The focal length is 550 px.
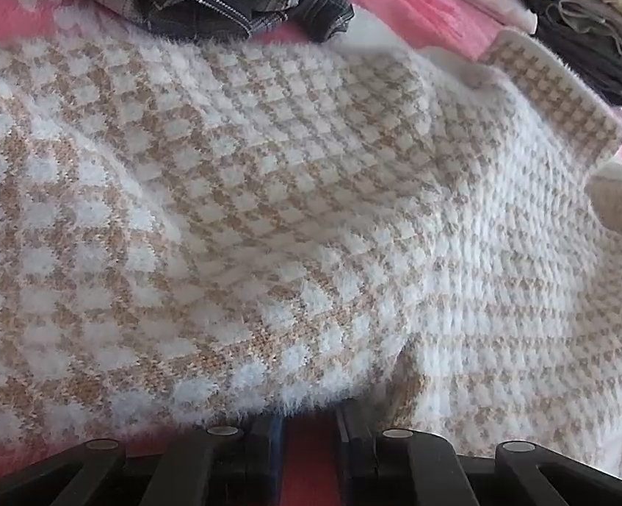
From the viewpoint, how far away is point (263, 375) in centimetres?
12.7

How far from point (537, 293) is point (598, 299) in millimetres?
66

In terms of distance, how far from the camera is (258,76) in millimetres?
208

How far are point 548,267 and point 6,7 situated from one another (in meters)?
0.264

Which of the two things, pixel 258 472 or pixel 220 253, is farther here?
pixel 220 253

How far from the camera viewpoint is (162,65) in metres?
0.175

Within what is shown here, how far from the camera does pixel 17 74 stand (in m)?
0.146

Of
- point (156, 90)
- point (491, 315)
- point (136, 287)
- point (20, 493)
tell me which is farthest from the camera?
point (491, 315)

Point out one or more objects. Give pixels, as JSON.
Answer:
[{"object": "knit", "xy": [175, 206]}]

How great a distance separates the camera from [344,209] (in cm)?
18.4

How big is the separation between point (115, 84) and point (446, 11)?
38.0 centimetres

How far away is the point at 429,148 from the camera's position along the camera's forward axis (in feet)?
0.778

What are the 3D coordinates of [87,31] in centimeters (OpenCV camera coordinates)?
(-8.0, -8.0, 17.7)

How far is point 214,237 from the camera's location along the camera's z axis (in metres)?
0.155

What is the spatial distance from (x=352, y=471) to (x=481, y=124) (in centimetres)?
20.7

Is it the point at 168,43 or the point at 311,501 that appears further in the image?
the point at 168,43

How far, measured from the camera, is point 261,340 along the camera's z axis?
129 millimetres

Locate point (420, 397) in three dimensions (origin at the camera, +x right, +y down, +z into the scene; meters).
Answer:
(0.033, 0.043, 0.159)
